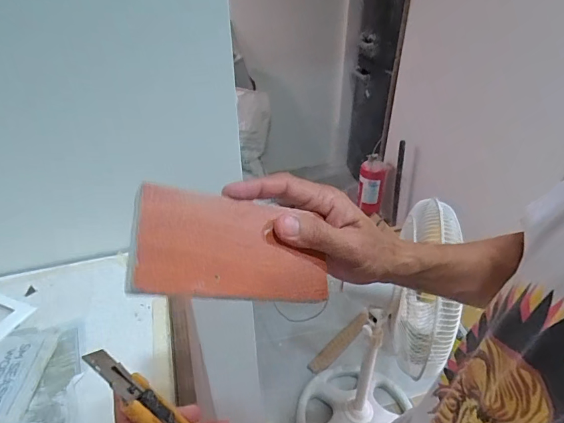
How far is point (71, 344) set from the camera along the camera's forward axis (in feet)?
1.72

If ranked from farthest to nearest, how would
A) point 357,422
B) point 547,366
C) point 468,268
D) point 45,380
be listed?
point 357,422, point 45,380, point 468,268, point 547,366

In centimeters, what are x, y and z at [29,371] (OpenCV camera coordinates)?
(-32.6, 20.7, 48.4)

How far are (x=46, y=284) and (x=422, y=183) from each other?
6.948ft

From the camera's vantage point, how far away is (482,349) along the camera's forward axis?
10.78 inches

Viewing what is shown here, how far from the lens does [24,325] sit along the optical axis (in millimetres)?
545

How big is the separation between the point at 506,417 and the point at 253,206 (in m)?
0.20

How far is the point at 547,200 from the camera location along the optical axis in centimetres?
38.7

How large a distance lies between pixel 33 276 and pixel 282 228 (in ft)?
1.85

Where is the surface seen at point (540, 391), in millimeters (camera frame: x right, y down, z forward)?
(140, 98, 211)

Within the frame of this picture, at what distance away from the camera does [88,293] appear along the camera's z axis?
608 millimetres

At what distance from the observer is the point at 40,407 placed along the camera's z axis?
1.469 ft

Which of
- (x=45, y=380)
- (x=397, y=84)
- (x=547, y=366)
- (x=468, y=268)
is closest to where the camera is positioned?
(x=547, y=366)

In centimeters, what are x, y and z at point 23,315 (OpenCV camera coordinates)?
(-38.3, 15.3, 55.7)

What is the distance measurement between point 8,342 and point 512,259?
0.64 m

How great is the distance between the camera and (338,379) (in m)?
1.45

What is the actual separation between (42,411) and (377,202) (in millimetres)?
2061

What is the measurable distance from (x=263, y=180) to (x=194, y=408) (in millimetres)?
185

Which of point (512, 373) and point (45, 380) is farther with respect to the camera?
point (45, 380)

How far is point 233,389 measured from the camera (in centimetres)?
134.7

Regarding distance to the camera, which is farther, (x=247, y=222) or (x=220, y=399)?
(x=220, y=399)

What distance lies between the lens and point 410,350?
91.2 centimetres
